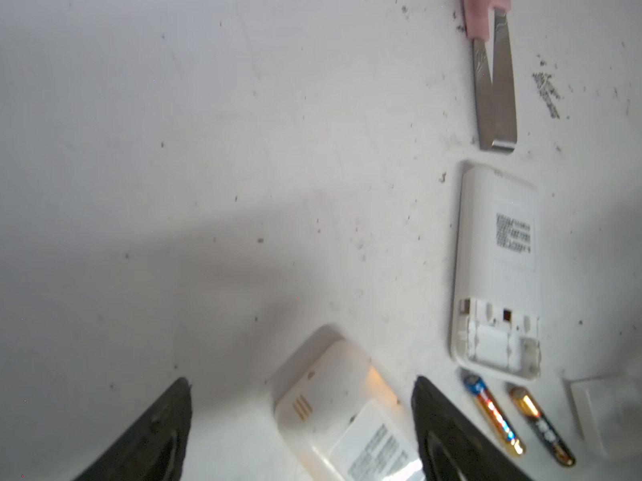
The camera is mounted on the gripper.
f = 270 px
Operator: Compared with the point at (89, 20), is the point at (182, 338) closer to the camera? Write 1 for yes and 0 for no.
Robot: 1
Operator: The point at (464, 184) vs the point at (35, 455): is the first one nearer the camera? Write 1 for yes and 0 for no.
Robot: 0
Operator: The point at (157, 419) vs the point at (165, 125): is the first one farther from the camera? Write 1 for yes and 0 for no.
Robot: 0
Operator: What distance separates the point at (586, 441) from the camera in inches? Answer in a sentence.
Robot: It's about 7.2 inches away.
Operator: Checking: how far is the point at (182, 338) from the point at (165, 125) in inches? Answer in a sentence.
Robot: I'd say 4.6 inches.
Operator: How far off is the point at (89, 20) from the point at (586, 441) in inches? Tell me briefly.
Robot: Around 15.7 inches.
